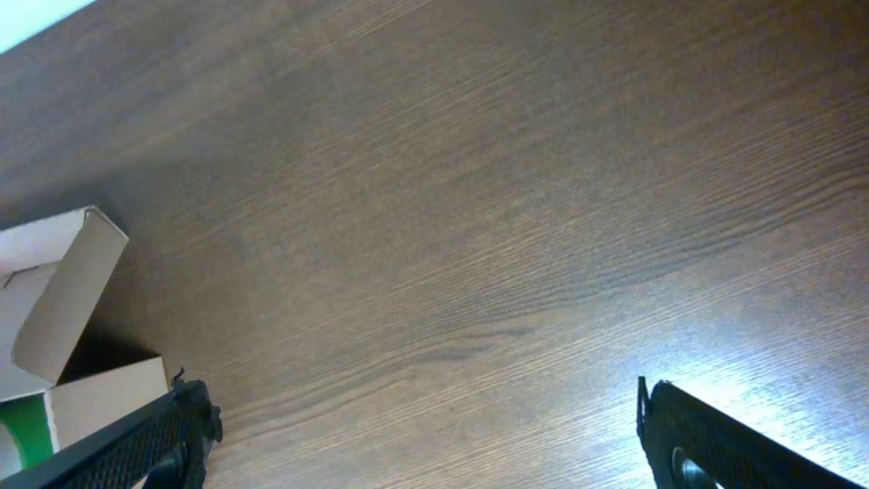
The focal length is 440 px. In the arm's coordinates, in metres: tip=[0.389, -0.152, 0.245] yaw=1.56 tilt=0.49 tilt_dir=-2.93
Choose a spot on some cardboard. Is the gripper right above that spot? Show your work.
Cardboard: pixel (41, 326)
Spot straight below the gripper: (470, 303)
Error right in the picture ≈ -0.276 m
Error up in the picture ≈ -0.012 m
Picture right, in the arm's axes = (cos(yaw), sin(yaw)) = (cos(1.56), sin(1.56)) = (0.011, 1.000)
Picture up, in the arm's axes = (-sin(yaw), cos(yaw)) = (-1.000, 0.011)
Move = error right * picture right + error up * picture up = -0.276 * (0.011, 1.000) + (-0.012) * (-1.000, 0.011) = (0.009, -0.276) m
Goal = tip + move = (0.389, -0.152) + (0.009, -0.276) = (0.398, -0.428) m
Distance to move = sqrt(0.009^2 + (-0.276)^2) = 0.276 m
Lined up (within 0.02 m)? 0.276 >= 0.02, so no
